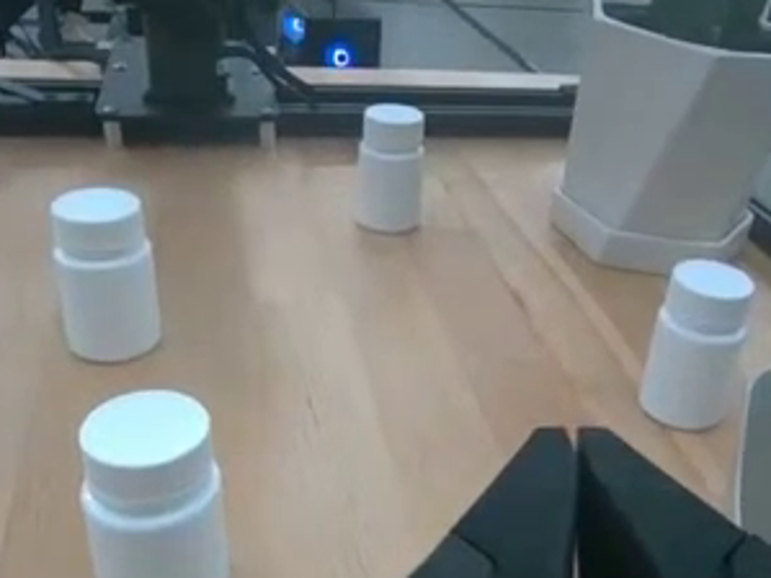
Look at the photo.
Q1. Looking at this photo, is the white cap at pixel column 710, row 290 or the bottle at pixel column 153, row 481 farther from where the picture was taken? Tell me briefly.
A1. the white cap

Q2. the white cap at pixel column 710, row 290 how wide
Answer in a sentence.
A2. It's about 4 centimetres across.

Q3. Quick check: how far is the white cap at pixel column 710, row 290 from the bottle at pixel column 153, row 481? Answer in a sentence.
A3. They're about 23 centimetres apart.

